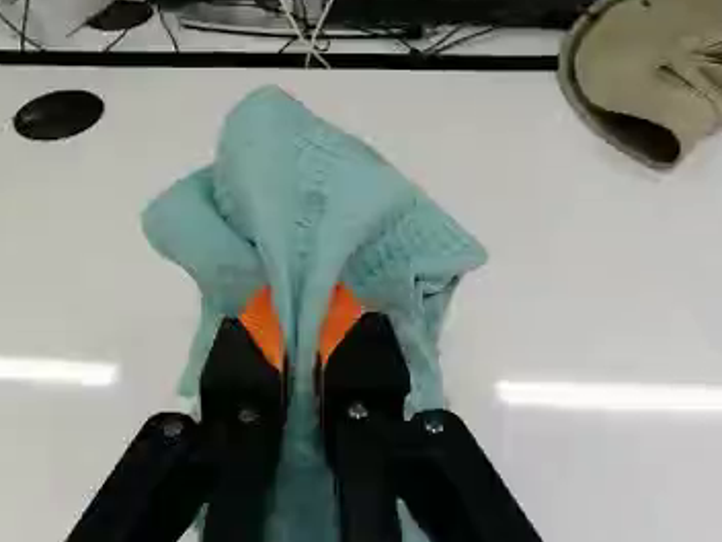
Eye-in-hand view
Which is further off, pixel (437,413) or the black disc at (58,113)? black disc at (58,113)
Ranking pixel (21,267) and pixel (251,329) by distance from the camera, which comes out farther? pixel (21,267)
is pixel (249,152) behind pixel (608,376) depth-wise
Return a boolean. False
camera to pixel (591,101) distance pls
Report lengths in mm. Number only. 508
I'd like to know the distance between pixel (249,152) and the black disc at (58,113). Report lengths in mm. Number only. 369
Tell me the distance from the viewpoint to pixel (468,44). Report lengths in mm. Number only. 567
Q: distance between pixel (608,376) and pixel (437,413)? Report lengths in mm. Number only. 239
